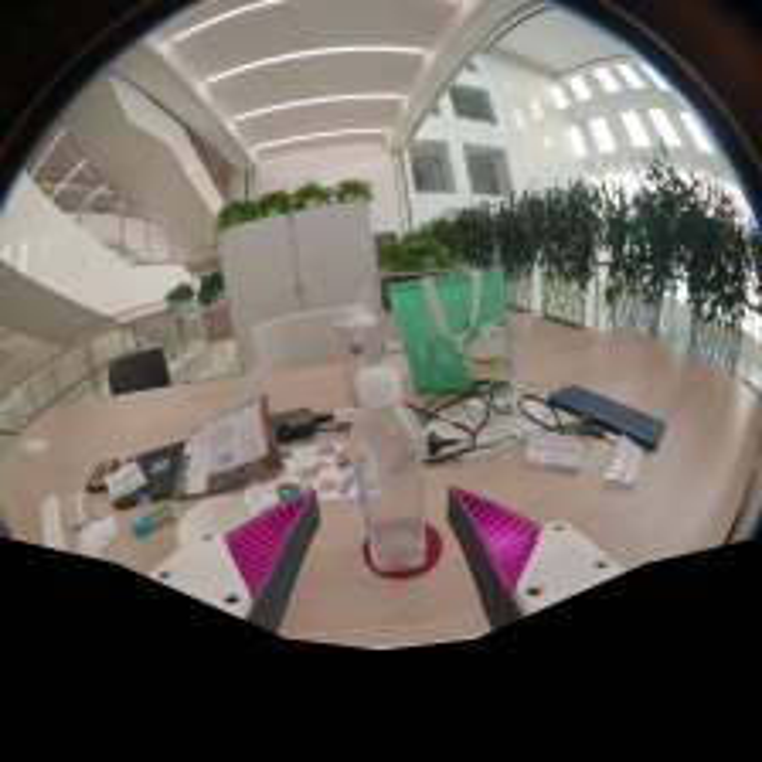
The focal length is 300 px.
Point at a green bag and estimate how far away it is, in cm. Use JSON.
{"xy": [454, 328], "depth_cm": 61.4}
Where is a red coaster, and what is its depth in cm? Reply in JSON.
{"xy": [433, 539], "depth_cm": 30.6}
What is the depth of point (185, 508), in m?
0.36
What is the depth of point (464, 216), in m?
3.44
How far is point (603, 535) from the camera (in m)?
0.24
